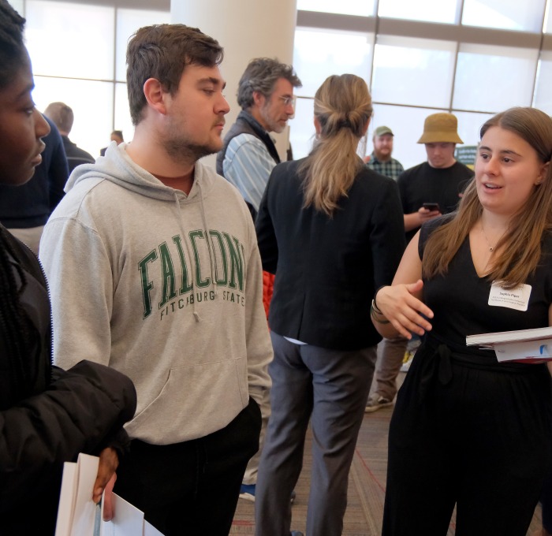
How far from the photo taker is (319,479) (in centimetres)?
192

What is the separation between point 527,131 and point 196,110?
0.92 meters

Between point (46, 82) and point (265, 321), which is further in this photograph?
point (46, 82)

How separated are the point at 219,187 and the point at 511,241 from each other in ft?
2.72

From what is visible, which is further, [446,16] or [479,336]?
[446,16]

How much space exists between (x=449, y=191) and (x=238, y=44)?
1690 mm

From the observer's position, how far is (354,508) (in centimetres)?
247

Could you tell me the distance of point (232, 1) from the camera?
11.3 ft

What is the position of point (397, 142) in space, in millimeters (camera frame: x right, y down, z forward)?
(2006, -2071, 8742)

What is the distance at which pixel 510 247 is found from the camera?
4.86 ft

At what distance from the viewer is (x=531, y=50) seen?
8.65 metres

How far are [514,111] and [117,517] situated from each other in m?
1.42

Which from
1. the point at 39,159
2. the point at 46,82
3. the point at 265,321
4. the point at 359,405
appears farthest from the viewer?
the point at 46,82

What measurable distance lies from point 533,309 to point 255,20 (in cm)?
285

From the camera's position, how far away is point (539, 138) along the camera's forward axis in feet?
4.89

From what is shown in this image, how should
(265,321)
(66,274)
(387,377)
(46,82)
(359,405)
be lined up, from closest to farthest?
1. (66,274)
2. (265,321)
3. (359,405)
4. (387,377)
5. (46,82)

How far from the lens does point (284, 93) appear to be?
241 cm

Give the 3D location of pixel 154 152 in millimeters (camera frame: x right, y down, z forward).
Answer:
(-287, -272, 1249)

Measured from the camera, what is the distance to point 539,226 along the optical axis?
1489 millimetres

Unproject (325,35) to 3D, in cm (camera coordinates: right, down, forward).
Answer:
(76, -359, 818)

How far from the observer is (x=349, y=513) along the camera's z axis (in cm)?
243

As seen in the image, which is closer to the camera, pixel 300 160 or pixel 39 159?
pixel 39 159

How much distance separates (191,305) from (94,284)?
228mm
